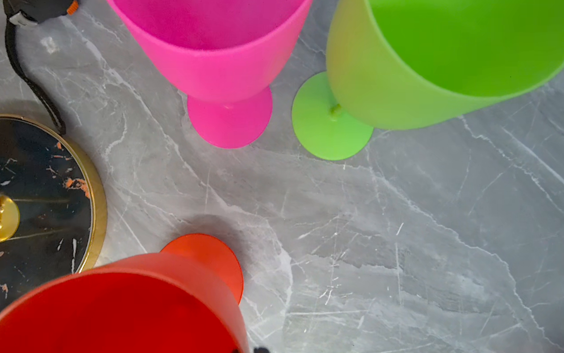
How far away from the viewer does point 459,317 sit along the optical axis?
0.276m

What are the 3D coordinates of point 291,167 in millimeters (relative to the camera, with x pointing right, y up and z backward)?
(6, 7, -269)

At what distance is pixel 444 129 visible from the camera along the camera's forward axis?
290 mm

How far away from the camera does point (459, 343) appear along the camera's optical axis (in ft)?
0.899

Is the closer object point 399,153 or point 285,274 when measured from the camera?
point 285,274

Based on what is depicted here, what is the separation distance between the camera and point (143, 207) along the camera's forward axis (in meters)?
0.249

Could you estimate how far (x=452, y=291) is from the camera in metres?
0.278

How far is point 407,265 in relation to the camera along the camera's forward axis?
0.275m

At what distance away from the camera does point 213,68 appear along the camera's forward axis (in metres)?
0.109

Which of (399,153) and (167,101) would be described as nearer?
(167,101)

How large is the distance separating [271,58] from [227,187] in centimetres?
15.5

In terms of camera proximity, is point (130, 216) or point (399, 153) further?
point (399, 153)

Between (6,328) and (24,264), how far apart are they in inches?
7.26

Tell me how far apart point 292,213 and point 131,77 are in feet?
0.592

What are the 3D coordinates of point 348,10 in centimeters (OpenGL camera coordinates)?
(2.5, 5.9, -12.3)

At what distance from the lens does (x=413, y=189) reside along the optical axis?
0.281m

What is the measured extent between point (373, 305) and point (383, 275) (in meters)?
0.026

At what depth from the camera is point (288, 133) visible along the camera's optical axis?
27.1 cm

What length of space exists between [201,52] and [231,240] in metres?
0.182

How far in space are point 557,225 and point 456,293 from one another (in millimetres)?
110

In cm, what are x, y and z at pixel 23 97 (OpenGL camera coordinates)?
(-22.6, 6.4, -24.4)
